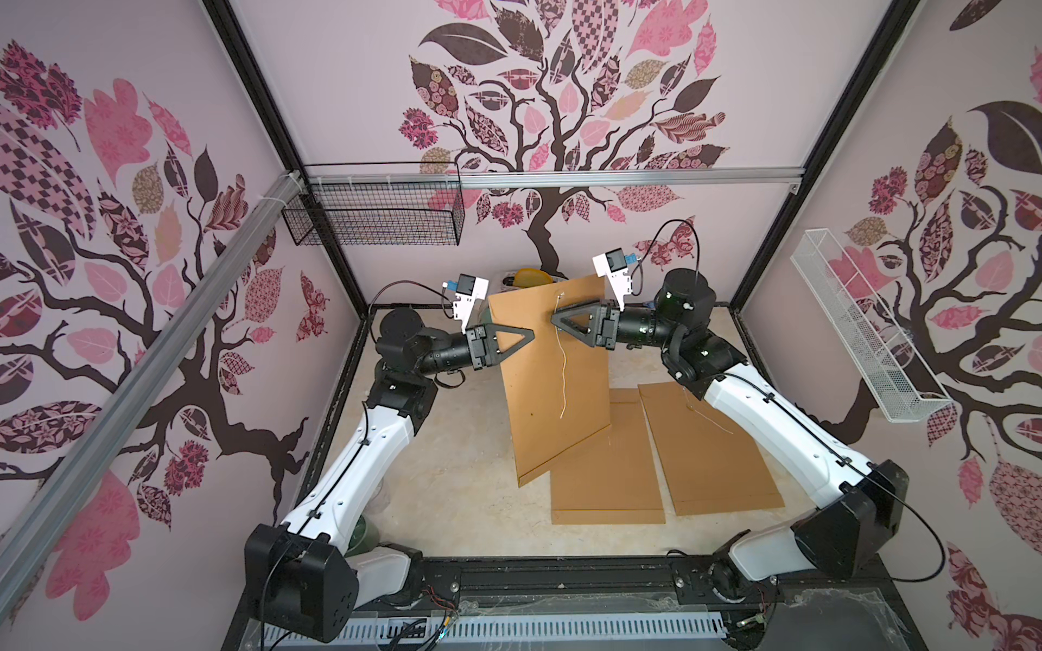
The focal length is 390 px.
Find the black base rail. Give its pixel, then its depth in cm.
(822, 602), 73.7 cm
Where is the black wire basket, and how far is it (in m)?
(356, 216), 1.224 m
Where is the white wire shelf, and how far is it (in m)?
(837, 289), 0.872 m
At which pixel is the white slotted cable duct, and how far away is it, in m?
(590, 626), 0.713 m
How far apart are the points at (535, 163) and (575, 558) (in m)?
0.874
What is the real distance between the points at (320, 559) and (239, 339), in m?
0.560
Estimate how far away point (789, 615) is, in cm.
72.3
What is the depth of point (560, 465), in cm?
90.9
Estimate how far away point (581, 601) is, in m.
0.739
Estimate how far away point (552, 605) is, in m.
0.739
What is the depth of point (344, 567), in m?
0.422
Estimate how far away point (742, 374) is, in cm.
51.7
